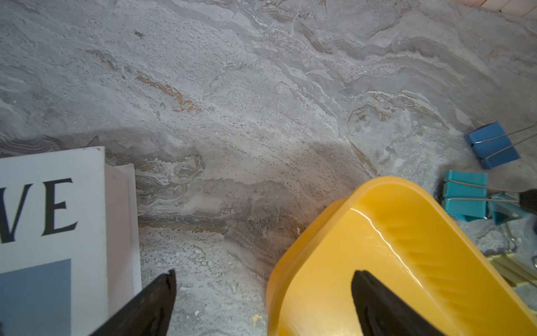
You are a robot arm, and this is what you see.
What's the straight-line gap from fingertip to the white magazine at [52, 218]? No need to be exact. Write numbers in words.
Thirteen centimetres.
